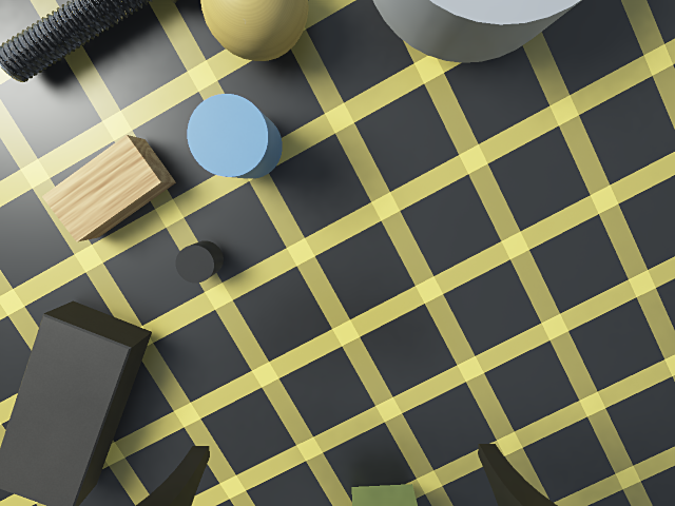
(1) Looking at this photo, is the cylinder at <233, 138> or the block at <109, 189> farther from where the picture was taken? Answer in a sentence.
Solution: For the cylinder at <233, 138> versus the block at <109, 189>, the deeper object is the block.
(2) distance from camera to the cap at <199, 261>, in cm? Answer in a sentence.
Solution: The z-distance from the camera to the cap at <199, 261> is 19.9cm.
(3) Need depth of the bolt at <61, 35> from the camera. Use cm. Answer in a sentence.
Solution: The camera's distance to the bolt at <61, 35> comes out to 18.4cm.
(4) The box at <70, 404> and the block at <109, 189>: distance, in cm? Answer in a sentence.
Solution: Going straight from the box at <70, 404> to the block at <109, 189> covers 10.1cm.
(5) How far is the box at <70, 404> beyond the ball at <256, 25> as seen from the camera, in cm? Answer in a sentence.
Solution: How much farther the box at <70, 404> is than the ball at <256, 25> from the camera: 3.8cm.
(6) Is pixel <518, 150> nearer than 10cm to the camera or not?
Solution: Nope.
